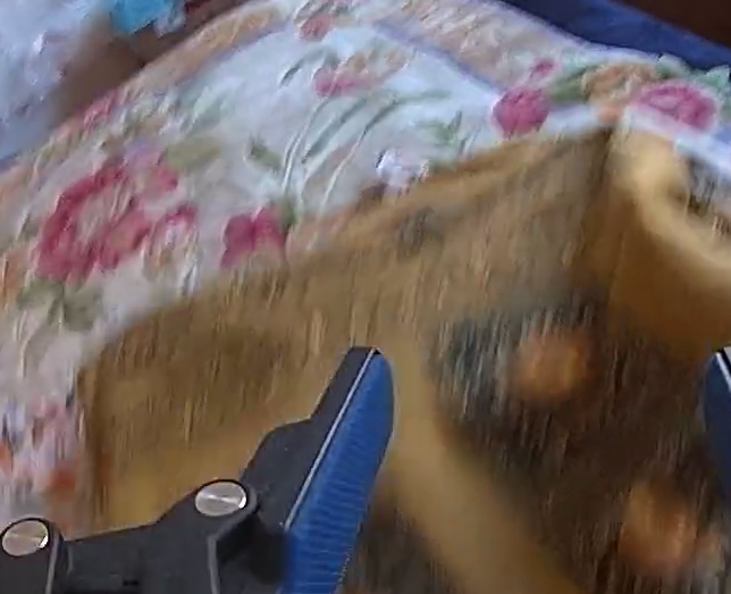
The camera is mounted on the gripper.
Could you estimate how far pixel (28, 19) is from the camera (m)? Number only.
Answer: 1.563
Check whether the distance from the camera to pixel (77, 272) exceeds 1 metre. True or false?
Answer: false
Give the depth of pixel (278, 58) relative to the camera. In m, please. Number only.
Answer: 1.081
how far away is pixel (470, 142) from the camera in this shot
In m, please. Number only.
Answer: 0.798
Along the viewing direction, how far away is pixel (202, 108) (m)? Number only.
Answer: 1.040
